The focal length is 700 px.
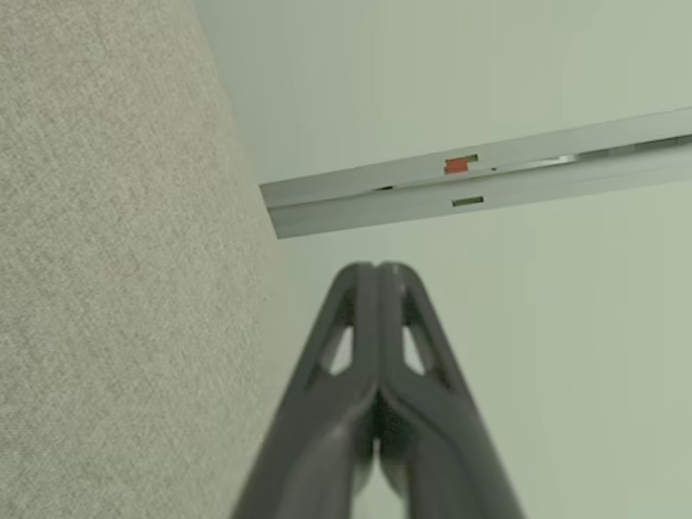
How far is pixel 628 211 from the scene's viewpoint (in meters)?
0.761

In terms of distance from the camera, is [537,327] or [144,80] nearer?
[144,80]

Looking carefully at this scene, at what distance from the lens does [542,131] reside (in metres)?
0.727

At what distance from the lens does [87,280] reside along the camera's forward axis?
248 millimetres

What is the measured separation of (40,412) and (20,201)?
67mm

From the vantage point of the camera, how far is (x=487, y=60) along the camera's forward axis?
2.284 feet

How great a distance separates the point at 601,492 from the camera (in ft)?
3.168

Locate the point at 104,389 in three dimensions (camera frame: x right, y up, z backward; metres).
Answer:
(-0.085, -0.046, -0.248)

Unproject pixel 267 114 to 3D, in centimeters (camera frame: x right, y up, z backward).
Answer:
(-8.4, 15.9, -75.3)

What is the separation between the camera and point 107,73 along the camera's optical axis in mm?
281

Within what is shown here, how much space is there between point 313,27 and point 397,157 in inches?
6.43

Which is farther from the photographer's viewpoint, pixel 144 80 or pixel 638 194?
pixel 638 194

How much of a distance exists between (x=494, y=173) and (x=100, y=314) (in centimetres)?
57.6

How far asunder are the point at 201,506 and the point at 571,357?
2.163 feet

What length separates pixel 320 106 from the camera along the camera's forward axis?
0.741 metres

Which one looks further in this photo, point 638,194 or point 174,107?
point 638,194

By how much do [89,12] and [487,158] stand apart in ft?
1.765

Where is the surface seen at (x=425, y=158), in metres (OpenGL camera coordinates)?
(0.088, 0.111, -0.758)

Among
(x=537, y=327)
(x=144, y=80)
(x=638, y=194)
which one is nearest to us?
(x=144, y=80)

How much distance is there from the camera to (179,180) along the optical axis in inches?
12.93

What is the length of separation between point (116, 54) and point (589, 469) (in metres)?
0.872

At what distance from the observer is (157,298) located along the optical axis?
0.290 metres

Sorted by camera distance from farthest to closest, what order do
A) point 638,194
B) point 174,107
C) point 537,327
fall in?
point 537,327, point 638,194, point 174,107
